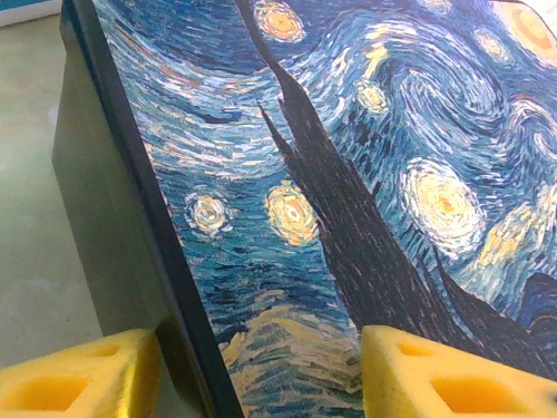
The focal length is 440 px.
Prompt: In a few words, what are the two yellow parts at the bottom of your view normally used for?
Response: Gripping and holding objects

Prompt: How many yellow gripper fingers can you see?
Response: You can see two yellow gripper fingers.

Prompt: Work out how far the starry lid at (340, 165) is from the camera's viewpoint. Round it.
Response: Approximately 11 cm.

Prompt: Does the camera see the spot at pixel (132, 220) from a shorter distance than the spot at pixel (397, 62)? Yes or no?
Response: Yes.

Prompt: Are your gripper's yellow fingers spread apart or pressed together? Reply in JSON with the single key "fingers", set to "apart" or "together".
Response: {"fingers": "apart"}

